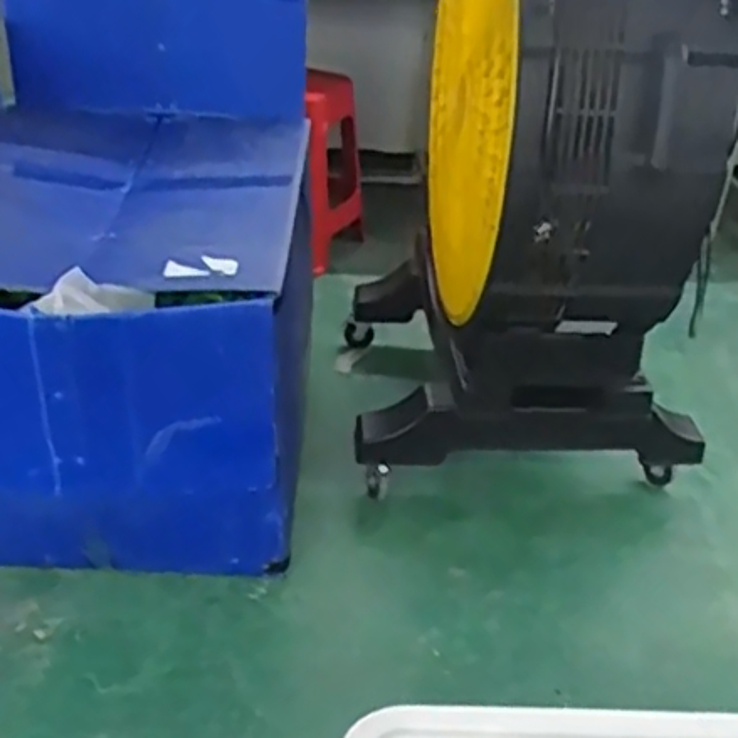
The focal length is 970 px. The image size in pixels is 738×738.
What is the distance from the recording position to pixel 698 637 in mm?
1500

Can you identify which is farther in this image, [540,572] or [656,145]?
[540,572]

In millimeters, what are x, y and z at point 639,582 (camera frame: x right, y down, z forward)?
(483, 382, 1695)

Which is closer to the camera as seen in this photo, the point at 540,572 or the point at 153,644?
the point at 153,644

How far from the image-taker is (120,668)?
1.487 metres

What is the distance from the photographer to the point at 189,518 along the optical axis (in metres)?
1.588

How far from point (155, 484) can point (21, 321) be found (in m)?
0.328

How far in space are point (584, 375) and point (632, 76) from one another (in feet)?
1.846

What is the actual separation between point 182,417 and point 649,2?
2.946ft

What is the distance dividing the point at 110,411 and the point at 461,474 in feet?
2.344

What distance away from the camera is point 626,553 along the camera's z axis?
181.4 cm

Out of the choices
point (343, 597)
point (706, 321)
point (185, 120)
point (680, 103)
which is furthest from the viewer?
point (706, 321)

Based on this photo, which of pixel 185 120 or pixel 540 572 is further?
pixel 185 120

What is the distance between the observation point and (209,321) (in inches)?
57.27

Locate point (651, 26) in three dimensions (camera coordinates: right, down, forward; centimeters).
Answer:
(39.4, -47.5, 139.1)

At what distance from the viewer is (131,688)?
1.451 metres

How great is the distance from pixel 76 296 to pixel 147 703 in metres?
0.620

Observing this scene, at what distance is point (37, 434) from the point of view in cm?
141.8

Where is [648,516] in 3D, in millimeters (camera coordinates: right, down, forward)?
(570, 304, 1953)

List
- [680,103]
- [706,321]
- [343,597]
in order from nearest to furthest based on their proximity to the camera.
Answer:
[680,103] < [343,597] < [706,321]

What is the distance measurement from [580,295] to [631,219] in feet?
0.550

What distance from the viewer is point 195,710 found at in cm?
142.2

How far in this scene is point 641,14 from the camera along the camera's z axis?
4.560ft
